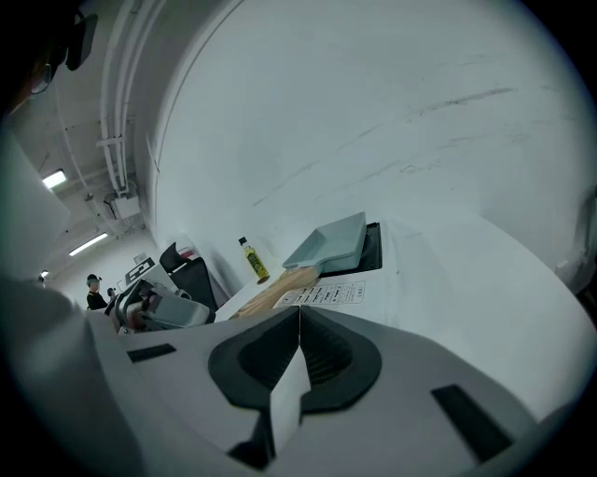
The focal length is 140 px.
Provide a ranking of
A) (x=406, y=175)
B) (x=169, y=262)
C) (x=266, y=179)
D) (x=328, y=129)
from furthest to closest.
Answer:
(x=169, y=262)
(x=266, y=179)
(x=328, y=129)
(x=406, y=175)

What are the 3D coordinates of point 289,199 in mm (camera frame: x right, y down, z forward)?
(-38, -142, 508)

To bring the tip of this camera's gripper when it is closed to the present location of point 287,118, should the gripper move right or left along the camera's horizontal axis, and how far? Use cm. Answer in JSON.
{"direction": "left", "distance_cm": 3.3}

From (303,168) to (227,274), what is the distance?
3.450 feet

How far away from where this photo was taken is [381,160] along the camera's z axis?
12.49 inches

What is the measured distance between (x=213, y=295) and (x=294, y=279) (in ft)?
3.301

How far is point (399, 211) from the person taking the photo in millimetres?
346

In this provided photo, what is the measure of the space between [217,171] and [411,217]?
85.8 cm

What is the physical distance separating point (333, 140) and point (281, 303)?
43.3 cm

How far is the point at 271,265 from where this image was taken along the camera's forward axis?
28.19 inches

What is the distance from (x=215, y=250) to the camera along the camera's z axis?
1.017m

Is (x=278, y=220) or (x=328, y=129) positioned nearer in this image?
(x=328, y=129)

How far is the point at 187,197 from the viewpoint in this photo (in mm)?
938

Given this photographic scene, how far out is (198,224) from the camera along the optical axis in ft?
3.309

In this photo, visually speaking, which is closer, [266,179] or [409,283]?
[409,283]

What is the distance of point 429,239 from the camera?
0.283 meters

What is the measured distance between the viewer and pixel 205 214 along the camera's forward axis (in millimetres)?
879

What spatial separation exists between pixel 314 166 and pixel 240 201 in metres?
0.411

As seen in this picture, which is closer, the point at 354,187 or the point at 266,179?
the point at 354,187

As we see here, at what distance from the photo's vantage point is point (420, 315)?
153 mm

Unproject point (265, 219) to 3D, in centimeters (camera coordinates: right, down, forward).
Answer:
(-15.2, -8.3, 60.7)

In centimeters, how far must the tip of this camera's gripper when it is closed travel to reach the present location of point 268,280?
51.2

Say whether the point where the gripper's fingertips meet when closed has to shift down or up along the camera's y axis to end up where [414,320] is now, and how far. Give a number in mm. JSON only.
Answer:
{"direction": "down", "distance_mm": 64}

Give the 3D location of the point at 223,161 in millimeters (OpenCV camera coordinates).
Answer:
(-375, -377, 592)

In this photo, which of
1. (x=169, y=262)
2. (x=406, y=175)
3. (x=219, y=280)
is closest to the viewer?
(x=406, y=175)

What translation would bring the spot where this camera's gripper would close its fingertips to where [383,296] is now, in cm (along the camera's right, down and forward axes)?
(10.5, 1.5, 3.7)

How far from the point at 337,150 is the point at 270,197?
11.87 inches
